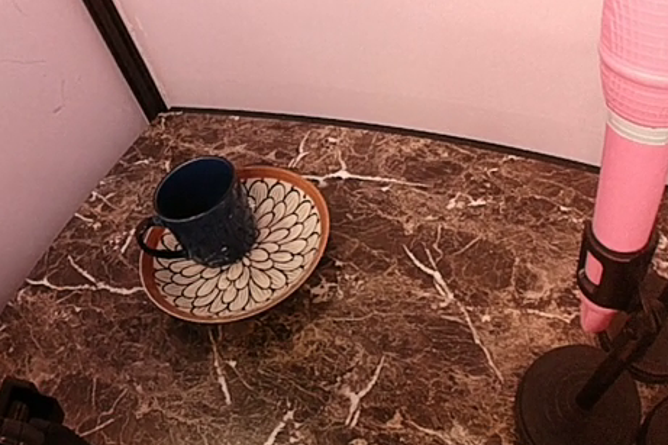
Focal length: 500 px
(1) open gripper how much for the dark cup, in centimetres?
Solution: 9.5 centimeters
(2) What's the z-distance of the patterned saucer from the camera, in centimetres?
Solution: 50.9 centimeters
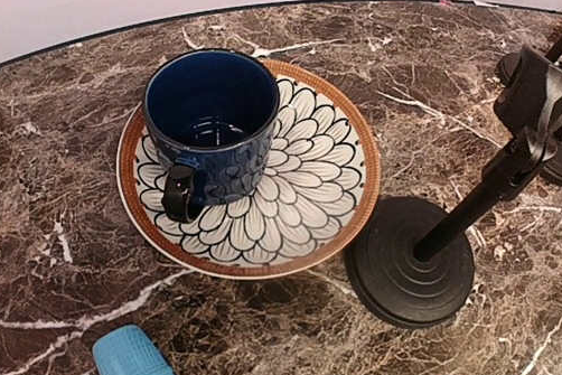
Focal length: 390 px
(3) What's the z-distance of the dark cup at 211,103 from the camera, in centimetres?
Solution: 28.2 centimeters
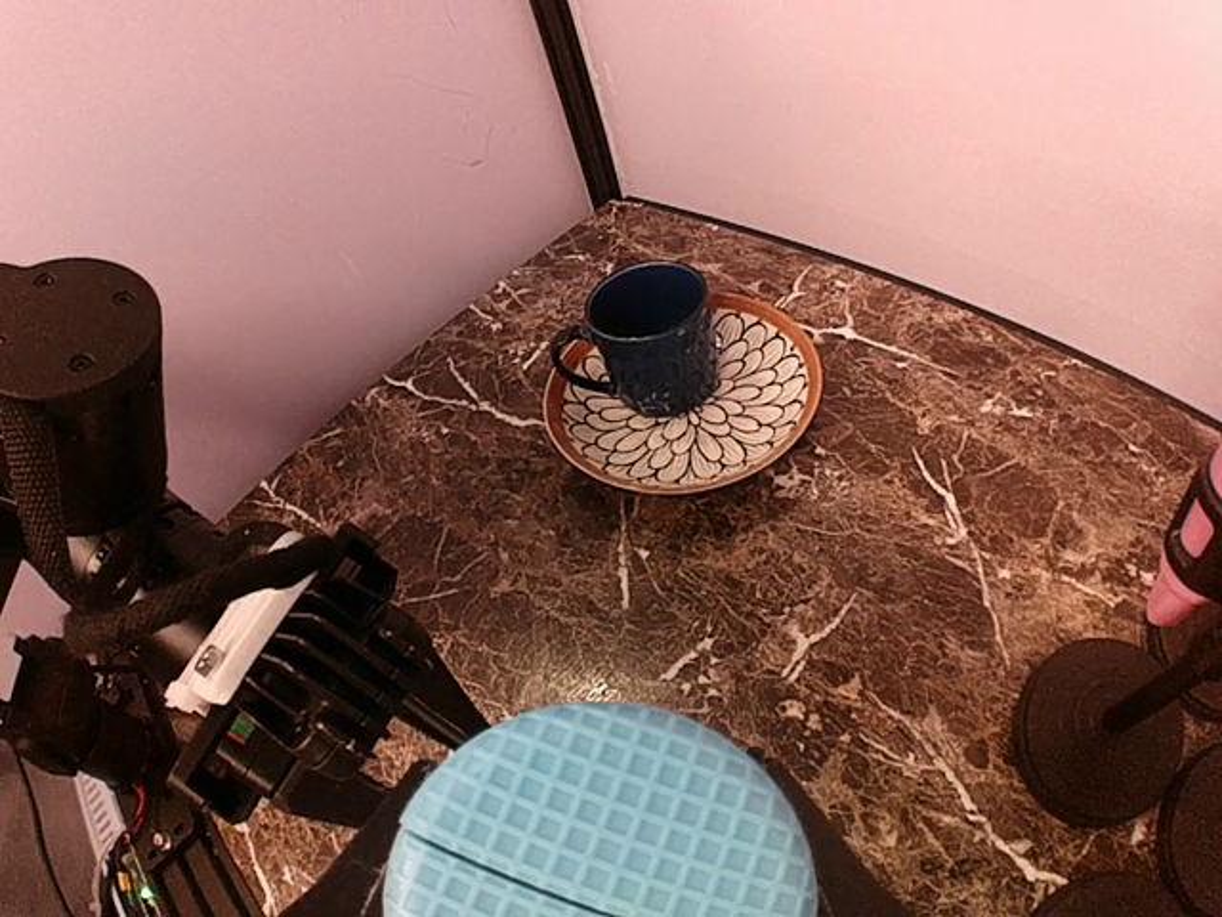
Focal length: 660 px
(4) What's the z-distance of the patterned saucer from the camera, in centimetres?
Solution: 47.1 centimeters
